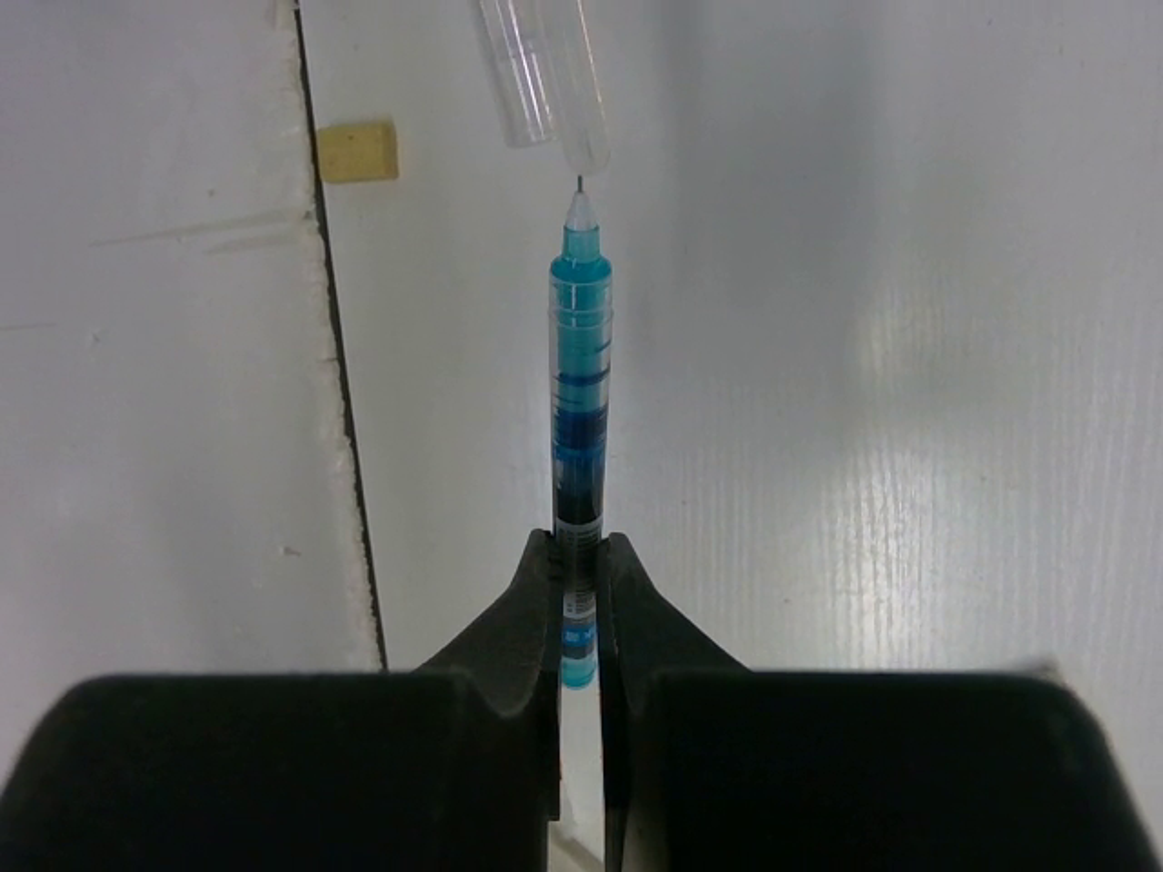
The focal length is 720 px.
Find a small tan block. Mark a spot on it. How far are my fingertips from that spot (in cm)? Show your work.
Where the fingertips would meet: pixel (580, 553), depth ≈ 14.9 cm
Small tan block: pixel (357, 153), depth ≈ 30.3 cm
Ahead = object depth - fingertip depth = 30.3 - 14.9 = 15.4 cm
Right of the fingertips ≈ -9.8 cm
Down from the fingertips ≈ -14.6 cm
Total distance = sqrt(ahead^2 + right^2 + down^2) = sqrt(15.4^2 + (-9.8)^2 + (-14.6)^2) = 23.4 cm
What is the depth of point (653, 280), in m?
0.281
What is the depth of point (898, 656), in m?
0.282
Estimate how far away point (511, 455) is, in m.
0.317
